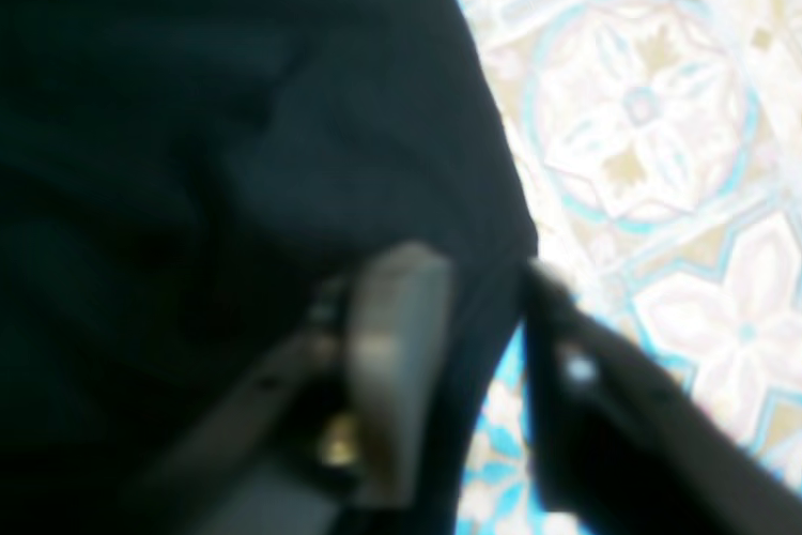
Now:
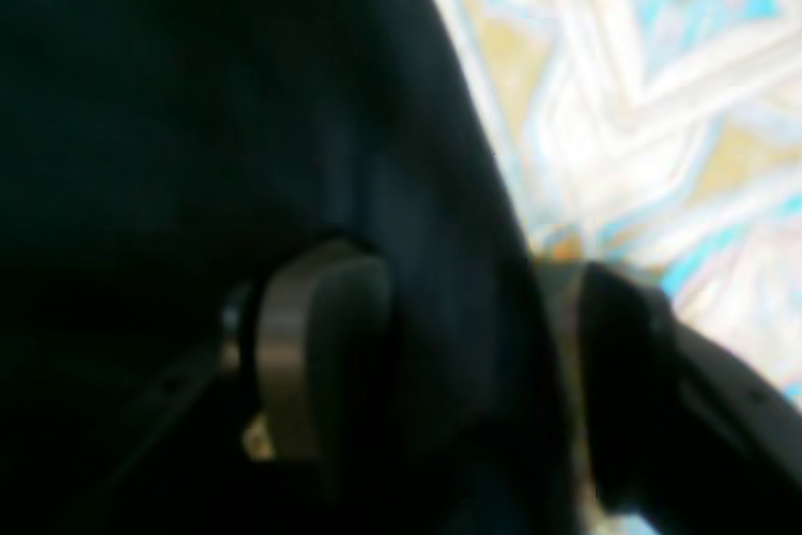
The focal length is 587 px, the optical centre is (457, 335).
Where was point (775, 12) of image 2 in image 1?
out of view
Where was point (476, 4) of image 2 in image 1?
out of view
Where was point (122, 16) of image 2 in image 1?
out of view
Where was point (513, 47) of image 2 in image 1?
out of view
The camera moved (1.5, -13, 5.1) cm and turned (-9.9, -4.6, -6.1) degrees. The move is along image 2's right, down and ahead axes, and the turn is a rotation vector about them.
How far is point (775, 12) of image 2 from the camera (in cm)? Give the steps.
In image 1: out of view, so can't triangulate
Estimated depth ~ 11.4 cm
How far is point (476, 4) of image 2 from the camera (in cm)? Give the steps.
In image 1: out of view, so can't triangulate
Estimated depth ~ 11.1 cm
